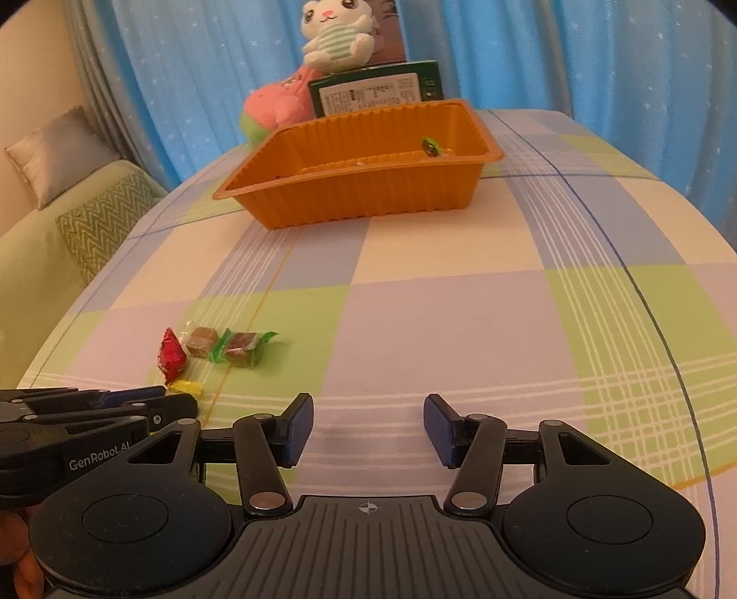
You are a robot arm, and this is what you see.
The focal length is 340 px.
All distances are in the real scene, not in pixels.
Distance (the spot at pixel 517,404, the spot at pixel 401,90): 47.8 cm
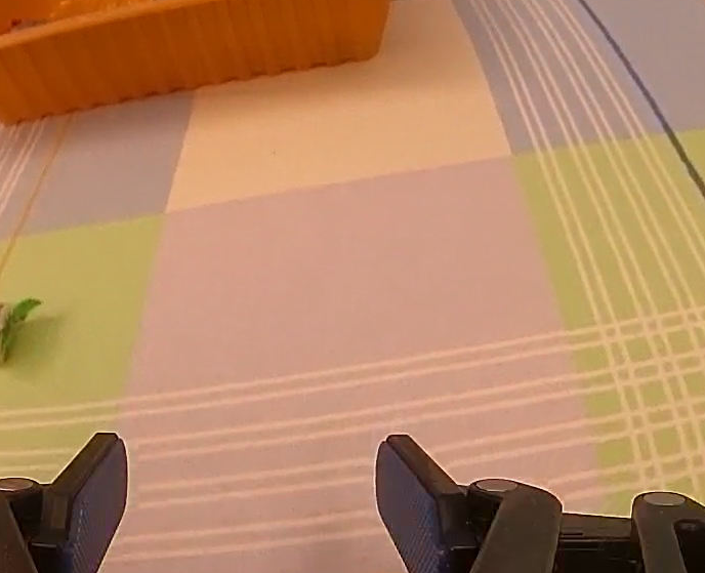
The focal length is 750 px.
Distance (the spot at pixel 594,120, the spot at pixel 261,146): 15.0 cm
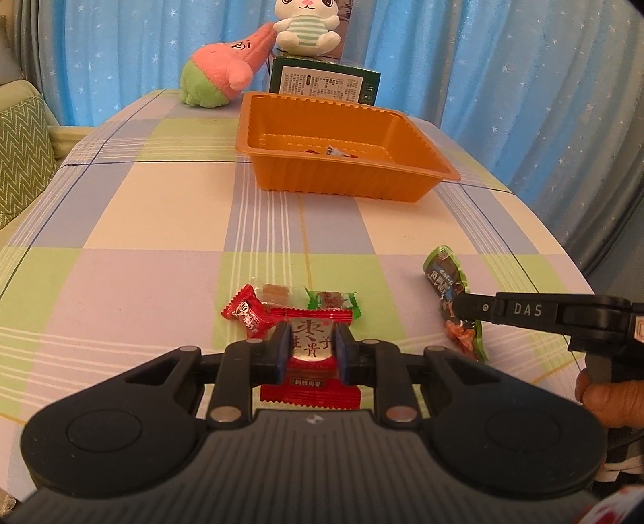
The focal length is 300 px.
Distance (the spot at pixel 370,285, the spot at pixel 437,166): 21.6 cm
